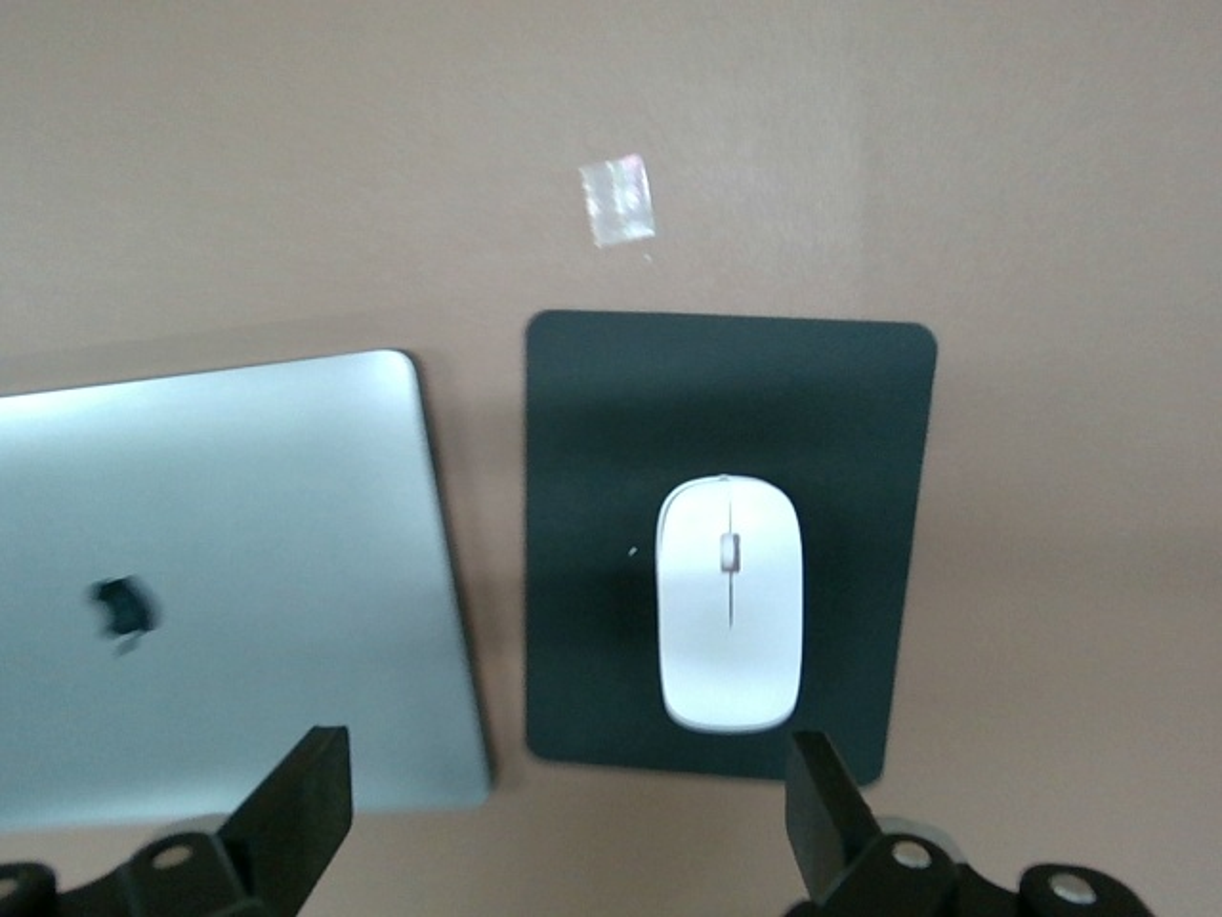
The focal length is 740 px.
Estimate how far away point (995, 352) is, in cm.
28.5
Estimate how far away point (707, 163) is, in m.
0.28
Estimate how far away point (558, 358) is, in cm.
30.0
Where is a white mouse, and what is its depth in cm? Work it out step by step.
Location: (728, 526)
Opposite edges: (729, 476), (729, 732)
Apparent size = 732 - 476 = 256 px
Actual size ≈ 11.1 cm
Depth = focal length × actual size / apparent size = 740 × 11.1 / 256 = 32.1 cm
